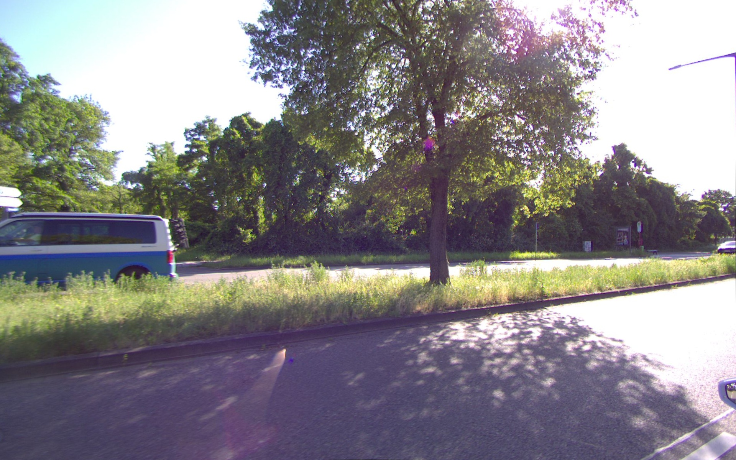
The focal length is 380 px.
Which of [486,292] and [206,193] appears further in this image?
[206,193]

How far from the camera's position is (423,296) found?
6747mm

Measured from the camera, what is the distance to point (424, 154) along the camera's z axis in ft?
29.6

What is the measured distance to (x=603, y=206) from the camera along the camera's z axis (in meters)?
51.0

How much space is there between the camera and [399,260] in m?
24.8

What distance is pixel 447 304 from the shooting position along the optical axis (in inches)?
275

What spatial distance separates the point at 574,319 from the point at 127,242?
9.98 meters

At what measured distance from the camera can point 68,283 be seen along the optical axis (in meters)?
8.56

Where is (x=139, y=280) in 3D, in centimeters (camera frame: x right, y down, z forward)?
(-568, 113, 927)

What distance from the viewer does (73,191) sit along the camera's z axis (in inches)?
1345

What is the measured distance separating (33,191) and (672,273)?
39865mm

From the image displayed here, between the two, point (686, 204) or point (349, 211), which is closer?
point (349, 211)

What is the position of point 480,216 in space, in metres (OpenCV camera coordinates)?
(11.61, -1.64, 39.77)

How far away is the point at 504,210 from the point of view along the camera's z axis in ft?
139

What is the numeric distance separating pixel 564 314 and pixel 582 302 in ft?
5.27

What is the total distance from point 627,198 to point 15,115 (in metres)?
61.6

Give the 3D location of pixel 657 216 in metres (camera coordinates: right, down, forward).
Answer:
(38.34, -2.13, 50.51)

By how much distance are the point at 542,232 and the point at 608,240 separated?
11.6 metres

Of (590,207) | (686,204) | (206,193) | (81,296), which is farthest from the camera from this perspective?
(686,204)

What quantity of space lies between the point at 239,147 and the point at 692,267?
26007mm

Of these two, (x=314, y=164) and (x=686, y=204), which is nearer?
(x=314, y=164)

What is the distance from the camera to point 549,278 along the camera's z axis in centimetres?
1094

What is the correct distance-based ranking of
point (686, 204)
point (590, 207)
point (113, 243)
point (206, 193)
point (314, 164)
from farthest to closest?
point (686, 204), point (590, 207), point (206, 193), point (314, 164), point (113, 243)
